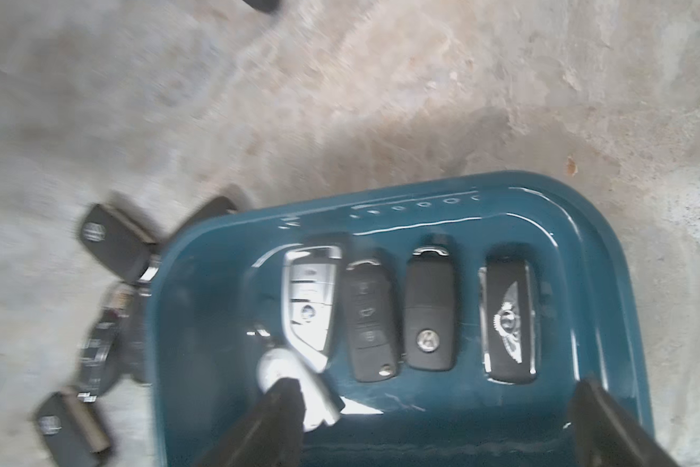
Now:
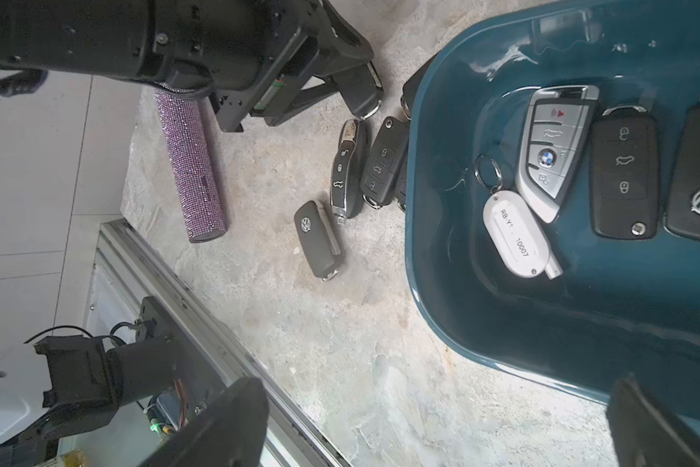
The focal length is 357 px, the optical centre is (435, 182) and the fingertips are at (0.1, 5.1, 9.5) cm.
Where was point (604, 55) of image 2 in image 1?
[343, 219]
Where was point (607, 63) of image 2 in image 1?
[346, 224]
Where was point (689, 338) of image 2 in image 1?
[440, 452]
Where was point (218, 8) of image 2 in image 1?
out of view
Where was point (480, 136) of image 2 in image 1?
[246, 295]
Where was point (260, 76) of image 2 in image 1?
out of view
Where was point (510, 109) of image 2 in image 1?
[272, 265]
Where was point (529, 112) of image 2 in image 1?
[286, 273]
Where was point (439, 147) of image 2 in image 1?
[199, 316]
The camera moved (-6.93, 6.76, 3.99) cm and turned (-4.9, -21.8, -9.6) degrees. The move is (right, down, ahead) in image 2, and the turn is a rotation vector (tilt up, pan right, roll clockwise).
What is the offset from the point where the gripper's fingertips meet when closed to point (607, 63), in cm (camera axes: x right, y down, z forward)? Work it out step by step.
In image 1: (346, 224)
Lens distortion: small
With the camera's turn undone = (346, 224) rotated by (4.9, 21.8, 9.6) degrees = (480, 189)
Parallax in x = 480 - 607 = -127 px
Pixels from centre = 480 - 435 = 45 px
Depth = (focal length * move right - pixels from centre * move ahead) / parallax = (357 * (-6.93) - 45 * 3.99) / (-127) = (-2474.01 - 179.55) / (-127) = -2653.56 / (-127) = 20.9 cm
Right of the camera ≈ 10.1 cm
Down from the camera ≈ -6.5 cm
From the fingertips = (right, down, depth) - fingertips = (10.1, -6.5, 20.9) - (0.1, 5.1, 9.5) = (10.0, -11.6, 11.4) cm
Between the fingers? no
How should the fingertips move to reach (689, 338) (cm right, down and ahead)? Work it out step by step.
In image 1: (440, 452)
Lens distortion: small
With the camera's turn undone = (440, 452) rotated by (4.9, 21.8, 9.6) degrees = (534, 428)
Parallax in x = 534 - 689 = -155 px
Pixels from centre = 534 - 435 = 99 px
Depth = (focal length * move right - pixels from centre * move ahead) / parallax = (357 * (-6.93) - 99 * 3.99) / (-155) = (-2474.01 - 395.01) / (-155) = -2869.02 / (-155) = 18.5 cm
Right of the camera ≈ 13.2 cm
Down from the camera ≈ 7.5 cm
From the fingertips = (right, down, depth) - fingertips = (13.2, 7.5, 18.5) - (0.1, 5.1, 9.5) = (13.1, 2.4, 9.0) cm
Between the fingers? no
